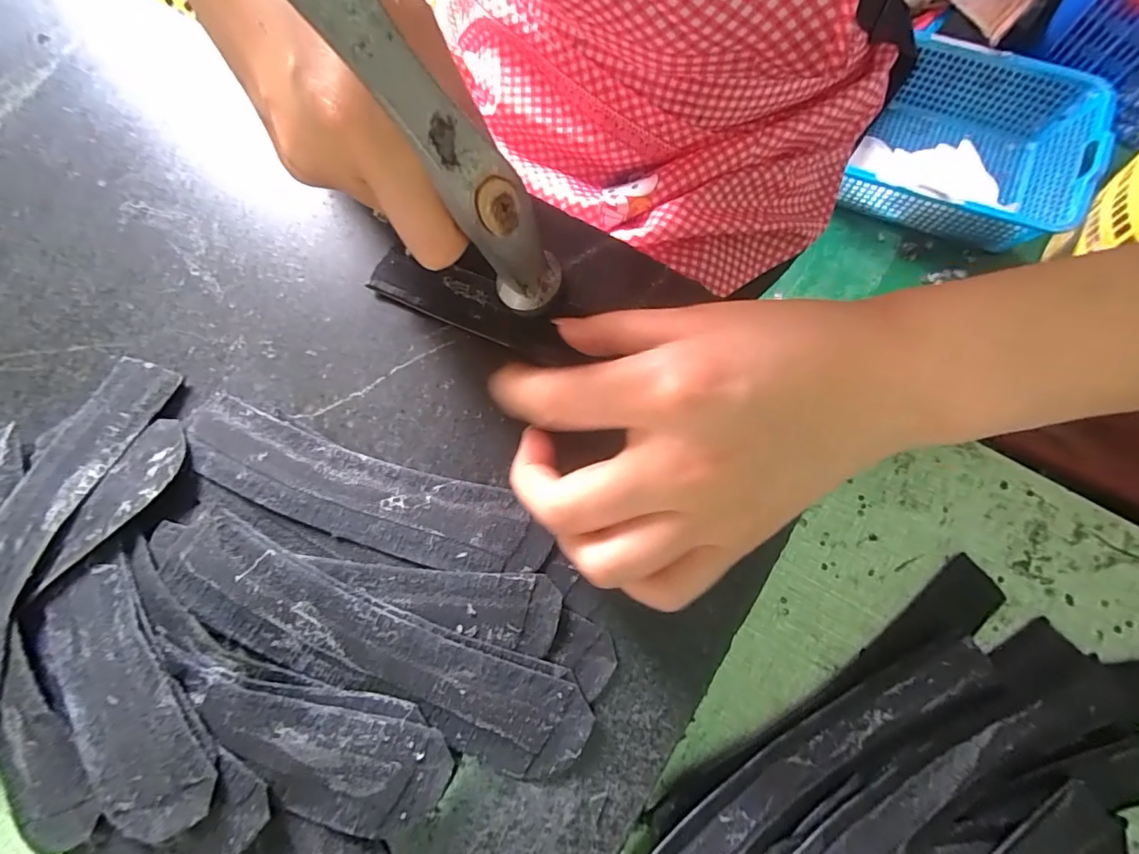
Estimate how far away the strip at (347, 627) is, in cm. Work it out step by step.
Endpoints: (152, 537), (584, 743)
Physical size ~ 17.8 cm
Size in pixels = sqrt((584 - 152)**2 + (743 - 537)**2) = 479 px
Focal length ~ 490 px
Depth = focal length * physical size / size in pixels = 490 * 17.8 / 479 = 18.2 cm
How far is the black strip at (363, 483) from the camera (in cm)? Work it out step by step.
Endpoints: (186, 432), (549, 555)
Physical size ~ 15.5 cm
Size in pixels = sqrt((549 - 186)**2 + (555 - 432)**2) = 383 px
Depth = focal length * physical size / size in pixels = 490 * 15.5 / 383 = 19.8 cm
